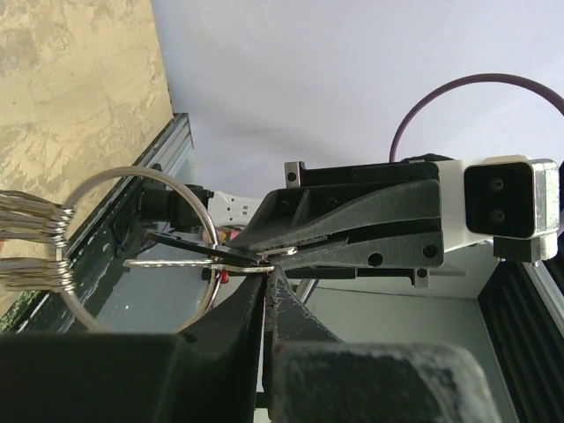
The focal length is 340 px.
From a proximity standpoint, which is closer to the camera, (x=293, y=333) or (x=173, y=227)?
(x=293, y=333)

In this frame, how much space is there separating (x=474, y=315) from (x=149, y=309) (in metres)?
3.52

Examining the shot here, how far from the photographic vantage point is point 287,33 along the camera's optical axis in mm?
701

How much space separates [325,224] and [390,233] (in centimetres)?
4.5

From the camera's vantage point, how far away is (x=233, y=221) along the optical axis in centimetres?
61.4

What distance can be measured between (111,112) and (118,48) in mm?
106

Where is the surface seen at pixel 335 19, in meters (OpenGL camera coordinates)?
(0.097, 0.386, -0.675)

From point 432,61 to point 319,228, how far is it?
68.3 centimetres

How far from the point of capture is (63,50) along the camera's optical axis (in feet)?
1.43

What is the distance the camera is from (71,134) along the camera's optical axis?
18.36 inches

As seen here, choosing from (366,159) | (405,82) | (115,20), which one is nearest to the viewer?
(115,20)

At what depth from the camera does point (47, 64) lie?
41.3cm

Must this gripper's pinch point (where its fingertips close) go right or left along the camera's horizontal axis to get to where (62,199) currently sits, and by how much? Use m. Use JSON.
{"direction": "left", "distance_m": 0.296}

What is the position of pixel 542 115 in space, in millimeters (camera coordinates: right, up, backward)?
(562, 219, -743)

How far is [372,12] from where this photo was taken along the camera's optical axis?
659 millimetres

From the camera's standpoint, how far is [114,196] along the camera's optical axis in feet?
1.90

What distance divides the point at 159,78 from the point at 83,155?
28.9cm

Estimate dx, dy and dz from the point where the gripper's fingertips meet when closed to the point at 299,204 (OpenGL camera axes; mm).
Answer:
(15, 30, -47)

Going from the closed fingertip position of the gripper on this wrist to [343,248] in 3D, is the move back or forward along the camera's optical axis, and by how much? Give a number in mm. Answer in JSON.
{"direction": "forward", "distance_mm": 30}

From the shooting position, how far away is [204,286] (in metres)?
1.09

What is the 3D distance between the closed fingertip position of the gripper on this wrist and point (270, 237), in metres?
0.02

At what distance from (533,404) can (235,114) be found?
3272 millimetres

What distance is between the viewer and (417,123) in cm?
79.0

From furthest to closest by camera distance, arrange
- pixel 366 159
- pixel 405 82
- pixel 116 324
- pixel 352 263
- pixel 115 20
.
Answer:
1. pixel 366 159
2. pixel 405 82
3. pixel 116 324
4. pixel 115 20
5. pixel 352 263

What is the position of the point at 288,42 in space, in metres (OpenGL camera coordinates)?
(0.005, 0.359, -0.712)

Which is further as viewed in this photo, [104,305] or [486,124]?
[486,124]

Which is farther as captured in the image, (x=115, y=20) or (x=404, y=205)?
(x=115, y=20)
